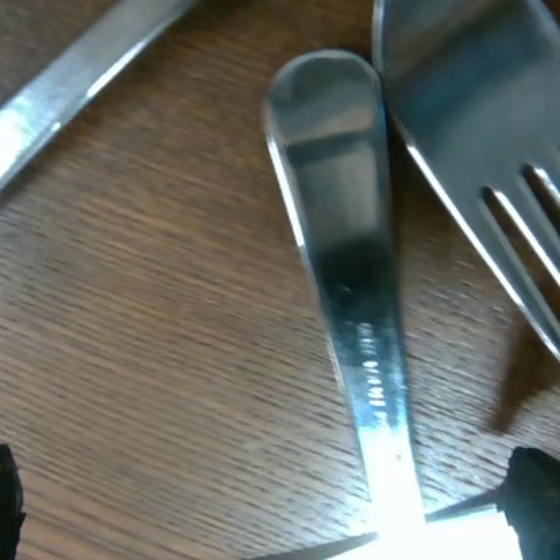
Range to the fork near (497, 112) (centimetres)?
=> about 8.3cm
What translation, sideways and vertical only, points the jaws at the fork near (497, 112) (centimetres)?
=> right by 3.8cm / up by 6.1cm
